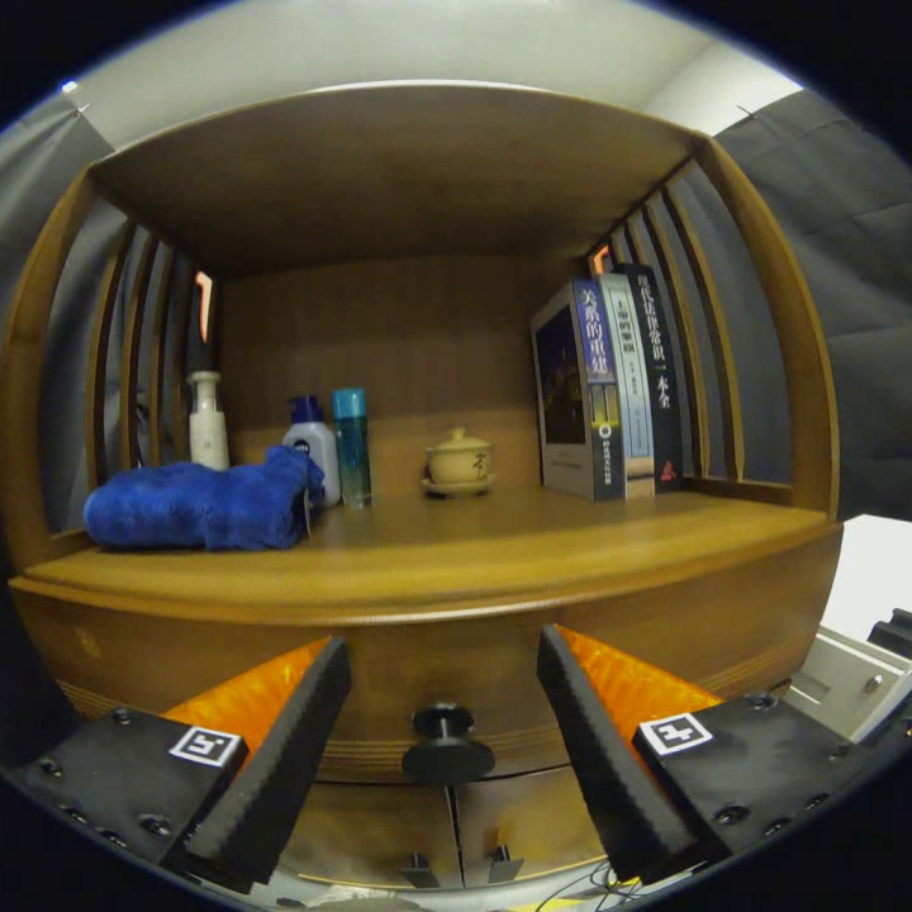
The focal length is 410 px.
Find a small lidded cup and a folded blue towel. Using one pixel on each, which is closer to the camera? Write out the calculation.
Small lidded cup: pixel (457, 460), depth ≈ 42.8 cm
Folded blue towel: pixel (199, 504), depth ≈ 22.6 cm
Depths: 22.6 < 42.8
Answer: folded blue towel
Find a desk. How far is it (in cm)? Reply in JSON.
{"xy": [502, 546], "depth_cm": 23.6}
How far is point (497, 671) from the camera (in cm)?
15.2
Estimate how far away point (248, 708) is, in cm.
8.7
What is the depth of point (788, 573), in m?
0.17
